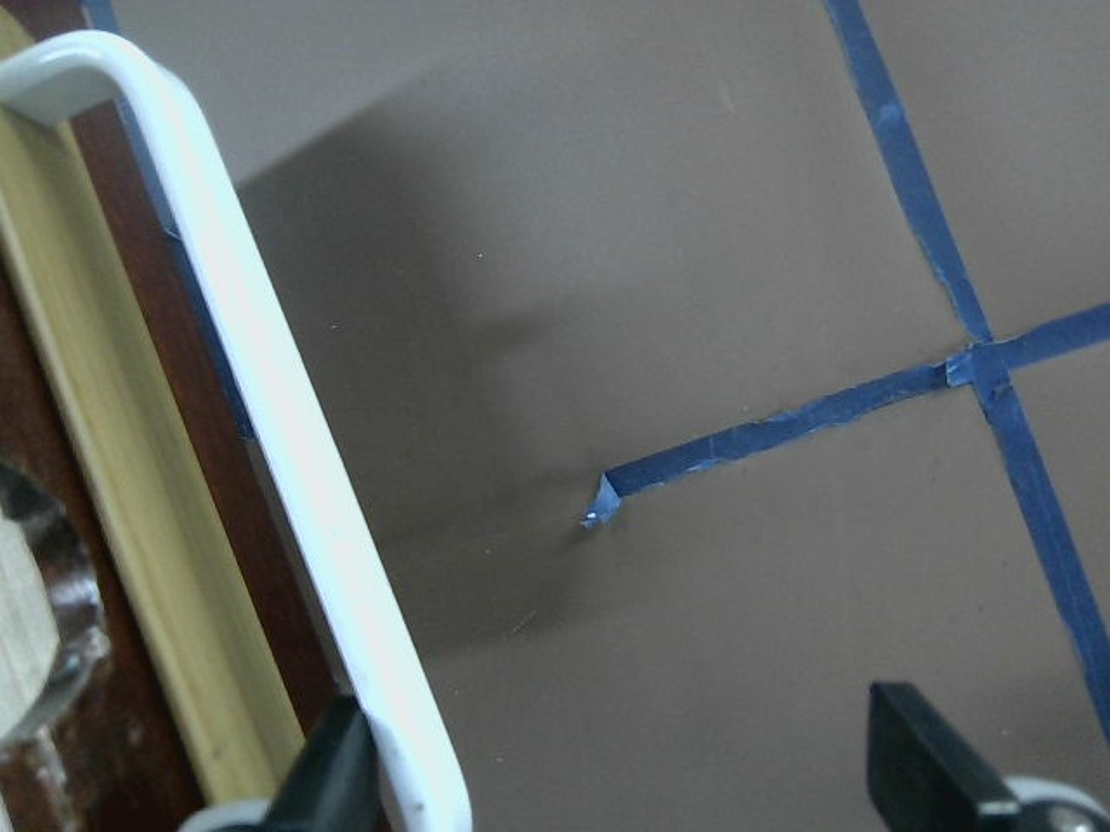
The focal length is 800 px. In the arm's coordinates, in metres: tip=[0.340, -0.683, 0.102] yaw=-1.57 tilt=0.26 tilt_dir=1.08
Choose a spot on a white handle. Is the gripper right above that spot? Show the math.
White handle: at (66, 73)
Going straight down, the gripper lands at: (668, 605)
Offset right in the image ≈ -0.106 m
Offset up in the image ≈ 0.130 m
Image right, in the arm's axes = (cos(yaw), sin(yaw)) = (cos(-1.57), sin(-1.57)) = (0.001, -1.000)
Image up, in the arm's axes = (-sin(yaw), cos(yaw)) = (1.000, 0.001)
Move = offset right × image right + offset up × image up = -0.106 × (0.001, -1.000) + 0.130 × (1.000, 0.001) = (0.130, 0.106) m
Goal = tip + move = (0.340, -0.683) + (0.130, 0.106) = (0.470, -0.577) m
Length of the move = √(0.130² + 0.106²) = 0.168 m
Lined up (within 0.02 m)? 0.168 ≥ 0.02, so no
